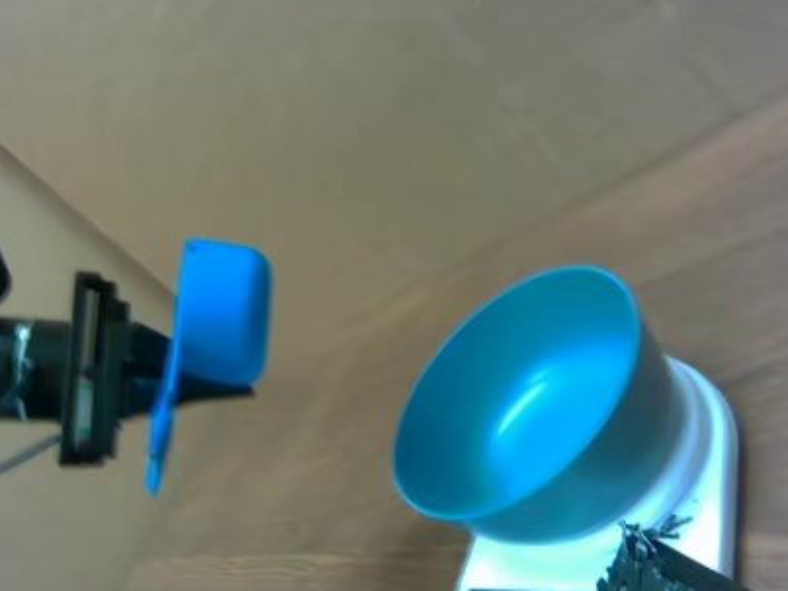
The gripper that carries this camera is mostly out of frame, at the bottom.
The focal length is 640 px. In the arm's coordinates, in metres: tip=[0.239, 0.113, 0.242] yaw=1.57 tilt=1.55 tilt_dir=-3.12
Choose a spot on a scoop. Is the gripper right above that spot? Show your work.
Scoop: pixel (218, 321)
Spot straight below the gripper: below the picture
Error right in the picture ≈ -0.083 m
Error up in the picture ≈ 0.232 m
Picture right, in the arm's axes = (cos(yaw), sin(yaw)) = (cos(1.57), sin(1.57)) = (0.001, 1.000)
Picture up, in the arm's axes = (-sin(yaw), cos(yaw)) = (-1.000, 0.001)
Move = error right * picture right + error up * picture up = -0.083 * (0.001, 1.000) + 0.232 * (-1.000, 0.001) = (-0.232, -0.083) m
Target = tip + move = (0.239, 0.113) + (-0.232, -0.083) = (0.007, 0.030) m
Distance to move = sqrt((-0.232)^2 + (-0.083)^2) = 0.246 m
Lined up (within 0.02 m)? 0.246 >= 0.02, so no
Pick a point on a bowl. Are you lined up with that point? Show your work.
Bowl: pixel (526, 402)
Spot straight below the gripper: below the picture
Error right in the picture ≈ -0.013 m
Error up in the picture ≈ 0.287 m
Picture right, in the arm's axes = (cos(yaw), sin(yaw)) = (cos(1.57), sin(1.57)) = (0.001, 1.000)
Picture up, in the arm's axes = (-sin(yaw), cos(yaw)) = (-1.000, 0.001)
Move = error right * picture right + error up * picture up = -0.013 * (0.001, 1.000) + 0.287 * (-1.000, 0.001) = (-0.287, -0.013) m
Target = tip + move = (0.239, 0.113) + (-0.287, -0.013) = (-0.048, 0.100) m
Distance to move = sqrt((-0.287)^2 + (-0.013)^2) = 0.287 m
Lined up (within 0.02 m)? 0.287 >= 0.02, so no
